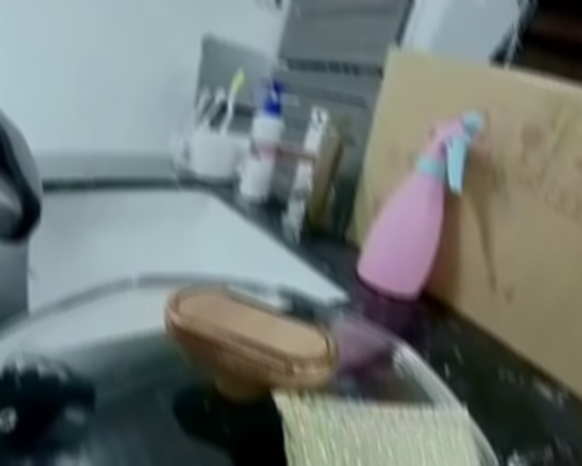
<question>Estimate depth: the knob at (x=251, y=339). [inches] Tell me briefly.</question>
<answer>The camera is 4.8 in from the knob at (x=251, y=339).</answer>
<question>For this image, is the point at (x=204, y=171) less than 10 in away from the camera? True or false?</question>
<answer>false</answer>
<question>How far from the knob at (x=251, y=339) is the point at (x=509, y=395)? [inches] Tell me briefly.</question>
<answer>9.9 in</answer>
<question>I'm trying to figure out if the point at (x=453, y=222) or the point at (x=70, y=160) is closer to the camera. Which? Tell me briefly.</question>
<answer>The point at (x=453, y=222), it seems.</answer>
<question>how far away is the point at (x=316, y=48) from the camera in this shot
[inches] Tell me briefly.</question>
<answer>The point at (x=316, y=48) sits about 38.6 in away.</answer>
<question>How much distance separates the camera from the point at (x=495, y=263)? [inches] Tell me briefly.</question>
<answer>Depth: 13.0 in.</answer>
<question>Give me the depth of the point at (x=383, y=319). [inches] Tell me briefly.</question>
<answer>Close to 12.4 in.</answer>
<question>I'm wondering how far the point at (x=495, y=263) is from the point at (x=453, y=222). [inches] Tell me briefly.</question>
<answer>Just about 2.8 in.</answer>
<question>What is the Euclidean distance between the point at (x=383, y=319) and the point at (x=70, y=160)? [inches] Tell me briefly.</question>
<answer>It comes to 27.6 in.</answer>
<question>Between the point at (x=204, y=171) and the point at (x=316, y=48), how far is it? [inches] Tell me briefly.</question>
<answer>My estimate is 21.5 in.</answer>
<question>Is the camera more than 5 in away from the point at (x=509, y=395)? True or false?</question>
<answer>true</answer>
